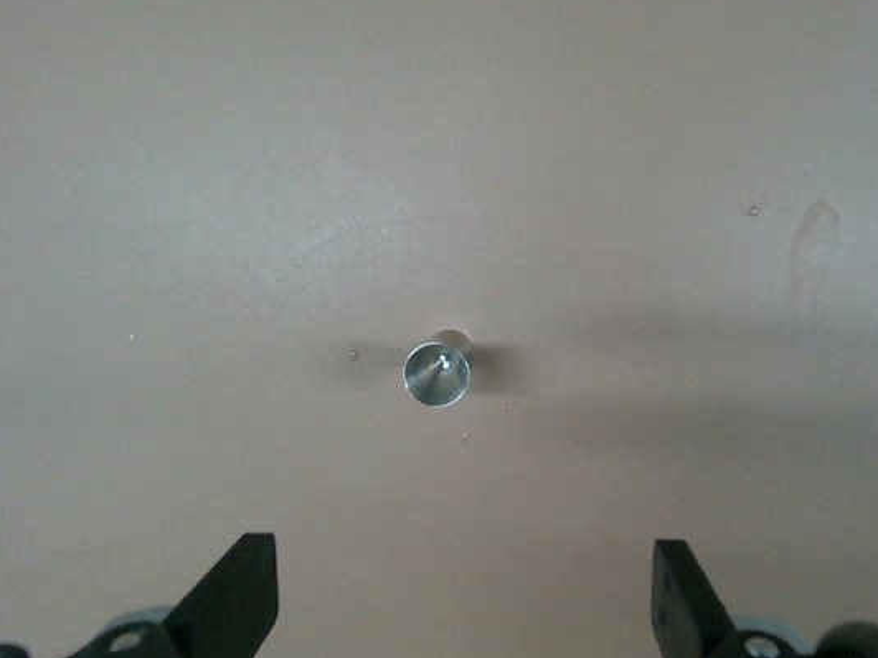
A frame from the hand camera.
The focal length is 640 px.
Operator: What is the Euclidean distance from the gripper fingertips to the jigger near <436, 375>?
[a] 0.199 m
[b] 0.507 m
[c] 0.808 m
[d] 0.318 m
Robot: d
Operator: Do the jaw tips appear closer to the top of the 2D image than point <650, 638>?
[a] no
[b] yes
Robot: b
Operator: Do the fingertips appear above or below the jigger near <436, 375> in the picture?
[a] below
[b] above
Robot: a
